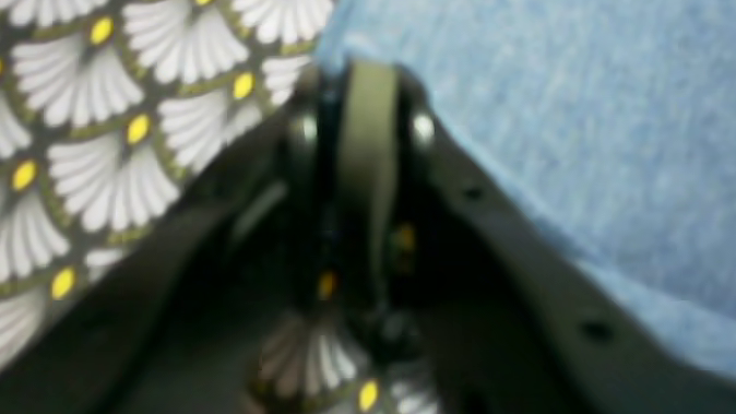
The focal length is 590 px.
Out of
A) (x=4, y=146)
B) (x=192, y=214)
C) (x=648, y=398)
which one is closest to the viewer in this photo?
(x=648, y=398)

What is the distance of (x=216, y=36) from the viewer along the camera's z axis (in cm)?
15.4

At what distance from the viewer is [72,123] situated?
14.5 cm

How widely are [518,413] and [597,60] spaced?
0.421ft

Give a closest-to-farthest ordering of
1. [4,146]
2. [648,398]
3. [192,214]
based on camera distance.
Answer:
[648,398], [192,214], [4,146]

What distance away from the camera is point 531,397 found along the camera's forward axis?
6.6 cm

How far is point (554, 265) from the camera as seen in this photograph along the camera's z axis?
75mm

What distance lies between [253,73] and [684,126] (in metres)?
0.12

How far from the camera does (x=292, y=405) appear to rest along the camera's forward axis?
148mm

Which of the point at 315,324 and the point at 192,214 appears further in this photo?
the point at 315,324

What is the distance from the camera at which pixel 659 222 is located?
0.17 meters

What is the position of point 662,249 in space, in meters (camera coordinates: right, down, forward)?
(0.080, 0.011, 0.166)

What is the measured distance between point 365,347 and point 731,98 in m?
0.13

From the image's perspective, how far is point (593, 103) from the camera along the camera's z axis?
16.7cm

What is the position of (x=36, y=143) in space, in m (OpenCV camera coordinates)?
(-0.082, -0.016, 0.143)

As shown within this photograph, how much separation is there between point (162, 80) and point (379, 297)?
3.36 inches

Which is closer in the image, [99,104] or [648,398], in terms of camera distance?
[648,398]

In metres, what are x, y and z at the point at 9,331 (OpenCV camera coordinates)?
(-0.084, 0.029, 0.138)

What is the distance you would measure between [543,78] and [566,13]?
0.071 feet

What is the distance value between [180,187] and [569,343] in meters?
0.11

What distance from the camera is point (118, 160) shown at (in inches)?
5.76

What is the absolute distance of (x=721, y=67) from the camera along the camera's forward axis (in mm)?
176

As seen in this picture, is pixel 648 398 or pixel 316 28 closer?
pixel 648 398
